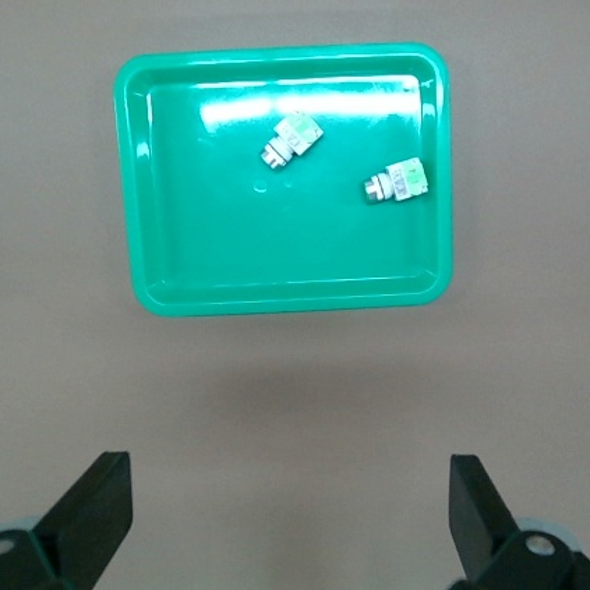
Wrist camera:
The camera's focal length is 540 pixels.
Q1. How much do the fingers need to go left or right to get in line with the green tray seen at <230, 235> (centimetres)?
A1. 9.3 cm to the left.

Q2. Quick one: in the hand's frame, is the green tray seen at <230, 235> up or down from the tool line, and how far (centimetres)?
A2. Move 5.4 cm up.

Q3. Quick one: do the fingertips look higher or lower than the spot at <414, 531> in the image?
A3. The fingertips are higher in the image.

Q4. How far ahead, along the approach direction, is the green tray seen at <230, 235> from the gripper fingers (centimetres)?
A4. The green tray seen at <230, 235>: 42.4 cm.

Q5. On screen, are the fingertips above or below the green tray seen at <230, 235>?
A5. The fingertips appear below the green tray seen at <230, 235> in the photo.

